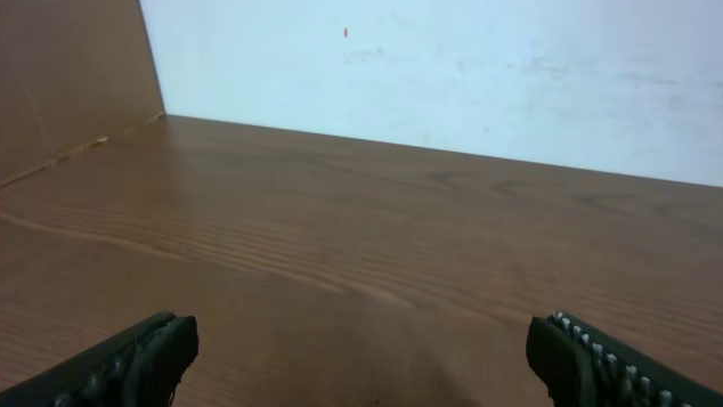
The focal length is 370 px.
depth of the brown board at 65,76 - 520 mm
spatial distance pixel 661,387 to the white wall at 454,66 - 539 mm
viewer distance to pixel 429,180 - 516 mm
pixel 221,391 range from camera - 248 mm
depth reading for the white wall at 454,66 - 539 mm
pixel 661,387/pixel 112,83 farther from lens - Pixel 112,83
camera-to-pixel 569,135 distance - 551 mm
